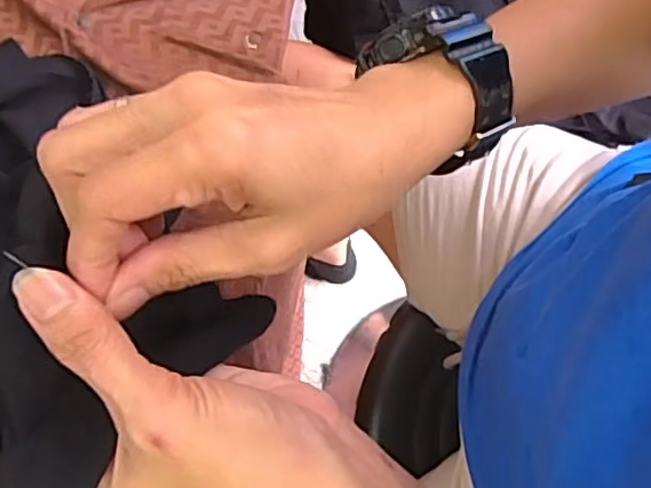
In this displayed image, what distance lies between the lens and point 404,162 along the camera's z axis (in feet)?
0.80

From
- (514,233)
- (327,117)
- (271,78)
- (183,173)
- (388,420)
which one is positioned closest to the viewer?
(183,173)

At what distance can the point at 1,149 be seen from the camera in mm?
427

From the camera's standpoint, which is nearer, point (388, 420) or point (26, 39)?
point (26, 39)

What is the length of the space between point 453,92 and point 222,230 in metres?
0.10

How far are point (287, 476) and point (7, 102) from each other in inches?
13.19

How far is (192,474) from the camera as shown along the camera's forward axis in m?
0.22

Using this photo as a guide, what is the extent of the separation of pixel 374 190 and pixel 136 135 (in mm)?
84

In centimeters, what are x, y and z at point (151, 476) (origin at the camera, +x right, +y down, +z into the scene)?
(-5.6, 7.4, 22.5)

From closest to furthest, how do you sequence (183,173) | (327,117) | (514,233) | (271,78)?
1. (183,173)
2. (327,117)
3. (271,78)
4. (514,233)

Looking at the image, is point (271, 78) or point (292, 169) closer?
point (292, 169)

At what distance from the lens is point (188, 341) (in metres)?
0.28

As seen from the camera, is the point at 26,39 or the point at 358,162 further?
the point at 26,39

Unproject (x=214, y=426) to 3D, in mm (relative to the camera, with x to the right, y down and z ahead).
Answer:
(-35, 57, 218)

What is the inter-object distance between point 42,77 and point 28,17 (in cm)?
5.5

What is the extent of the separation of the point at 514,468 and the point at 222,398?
0.859 ft

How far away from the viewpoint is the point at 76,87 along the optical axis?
0.44 metres

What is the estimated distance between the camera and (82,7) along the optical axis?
0.47m

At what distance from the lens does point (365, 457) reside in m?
0.24

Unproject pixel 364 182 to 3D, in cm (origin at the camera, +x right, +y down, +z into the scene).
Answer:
(1.4, -2.2, 23.6)

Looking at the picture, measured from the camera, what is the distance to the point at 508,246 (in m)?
0.52

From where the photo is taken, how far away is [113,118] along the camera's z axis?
0.22 m
